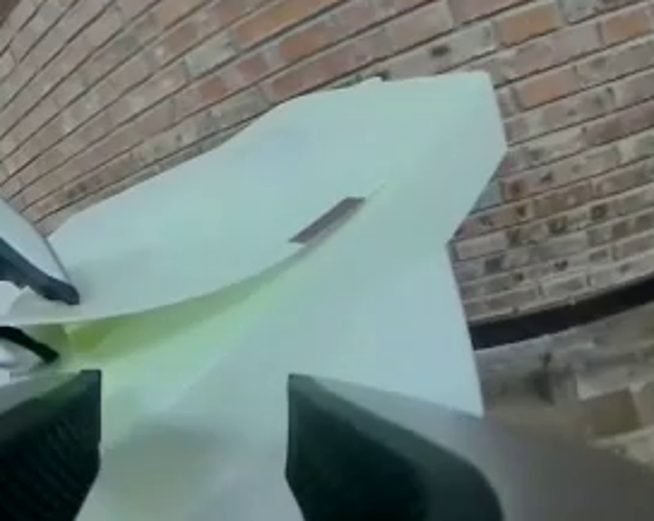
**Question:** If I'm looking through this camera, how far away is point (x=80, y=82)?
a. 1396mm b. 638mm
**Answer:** b

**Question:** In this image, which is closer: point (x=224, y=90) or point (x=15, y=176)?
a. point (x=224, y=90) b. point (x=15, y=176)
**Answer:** a

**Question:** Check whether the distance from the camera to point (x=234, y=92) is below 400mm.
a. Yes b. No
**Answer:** b

